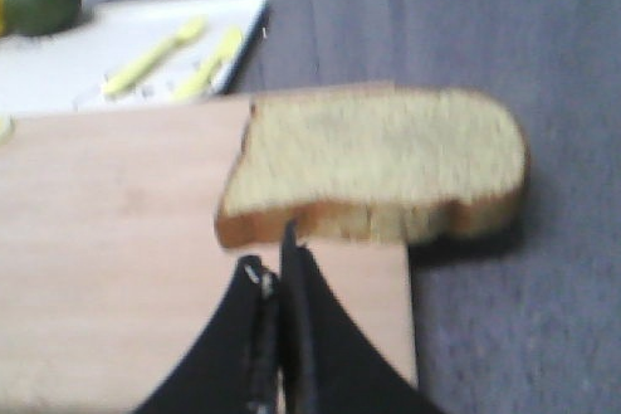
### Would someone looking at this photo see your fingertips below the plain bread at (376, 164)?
Yes

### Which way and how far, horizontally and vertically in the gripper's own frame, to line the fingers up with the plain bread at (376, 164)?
4.8 centimeters right, 4.7 centimeters down

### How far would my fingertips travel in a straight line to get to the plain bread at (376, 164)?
Roughly 18.3 centimeters

